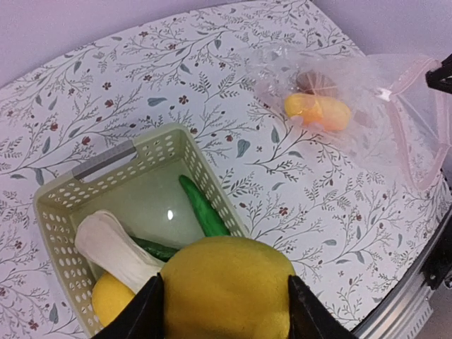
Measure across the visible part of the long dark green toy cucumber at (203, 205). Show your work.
Actual size: about 2.3 cm
Endpoints: (194, 212), (209, 202)
Size in the image = sqrt((209 - 194)^2 + (212 - 202)^2) = 18 px
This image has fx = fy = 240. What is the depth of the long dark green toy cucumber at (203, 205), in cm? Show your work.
Distance from the camera = focal length * actual size / size in the image = 240 * 2.3 / 18 = 30.7 cm
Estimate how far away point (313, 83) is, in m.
0.373
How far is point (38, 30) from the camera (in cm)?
30.9
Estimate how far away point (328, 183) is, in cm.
37.0
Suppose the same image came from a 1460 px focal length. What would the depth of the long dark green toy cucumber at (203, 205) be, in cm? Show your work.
Distance from the camera = focal length * actual size / size in the image = 1460 * 2.3 / 18 = 186.6 cm
